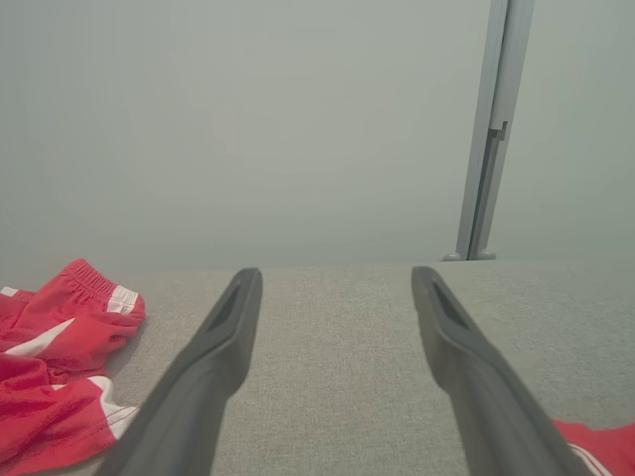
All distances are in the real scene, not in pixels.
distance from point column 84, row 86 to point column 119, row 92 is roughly 5.3 cm
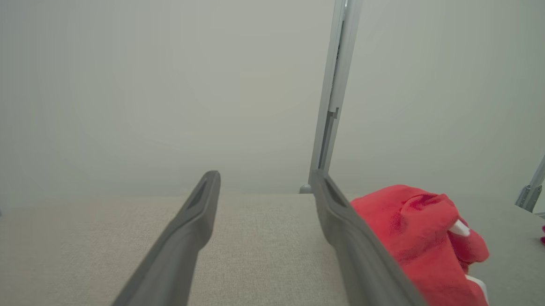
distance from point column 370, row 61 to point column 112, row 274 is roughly 73.6 cm
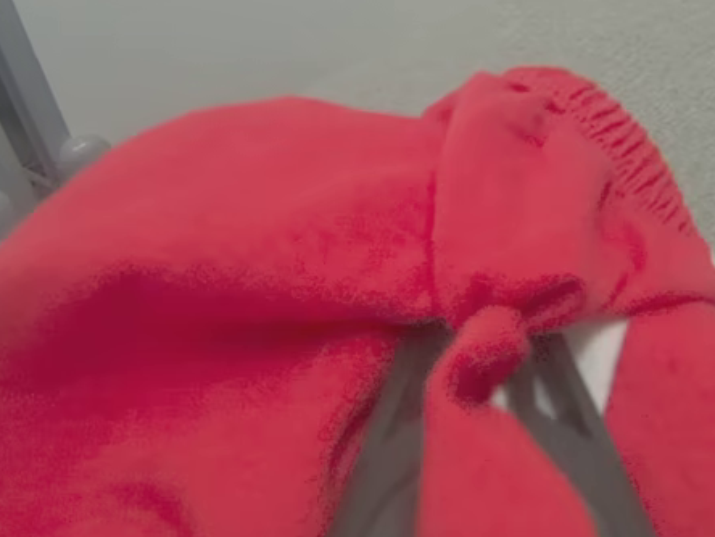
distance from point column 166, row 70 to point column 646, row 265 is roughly 55.9 cm
